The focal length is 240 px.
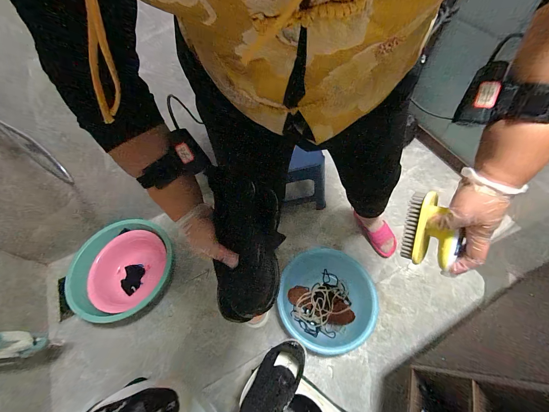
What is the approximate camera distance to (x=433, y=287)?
1034 mm

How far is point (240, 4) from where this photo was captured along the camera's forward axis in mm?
173

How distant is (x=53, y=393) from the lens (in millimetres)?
849

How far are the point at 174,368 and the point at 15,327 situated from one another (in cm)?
58.8

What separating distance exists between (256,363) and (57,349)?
745 mm

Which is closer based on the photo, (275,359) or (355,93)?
(355,93)

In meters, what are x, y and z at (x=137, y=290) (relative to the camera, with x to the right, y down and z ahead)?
(-0.591, 0.366, 1.052)

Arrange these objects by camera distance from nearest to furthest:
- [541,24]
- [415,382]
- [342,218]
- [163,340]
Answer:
[541,24]
[415,382]
[163,340]
[342,218]

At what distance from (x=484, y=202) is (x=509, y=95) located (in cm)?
12.2

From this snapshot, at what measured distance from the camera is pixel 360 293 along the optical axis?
0.982m

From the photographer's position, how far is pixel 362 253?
1120mm

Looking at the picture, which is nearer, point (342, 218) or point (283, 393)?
point (283, 393)

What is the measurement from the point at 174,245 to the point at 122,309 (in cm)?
32.4

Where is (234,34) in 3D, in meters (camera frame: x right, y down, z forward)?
(-0.035, -0.151, 0.215)

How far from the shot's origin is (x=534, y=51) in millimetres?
256

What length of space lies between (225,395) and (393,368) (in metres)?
0.608

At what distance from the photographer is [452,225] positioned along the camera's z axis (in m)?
0.324

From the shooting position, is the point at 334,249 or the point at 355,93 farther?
the point at 334,249

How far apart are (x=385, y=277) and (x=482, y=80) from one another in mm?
899

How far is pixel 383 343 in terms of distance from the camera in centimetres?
92.4

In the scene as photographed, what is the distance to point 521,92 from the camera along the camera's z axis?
0.266 m

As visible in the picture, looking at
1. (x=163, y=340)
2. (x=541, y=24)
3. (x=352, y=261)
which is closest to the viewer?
(x=541, y=24)

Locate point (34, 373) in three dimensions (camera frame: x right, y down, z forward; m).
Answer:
(-0.813, 0.569, 0.830)
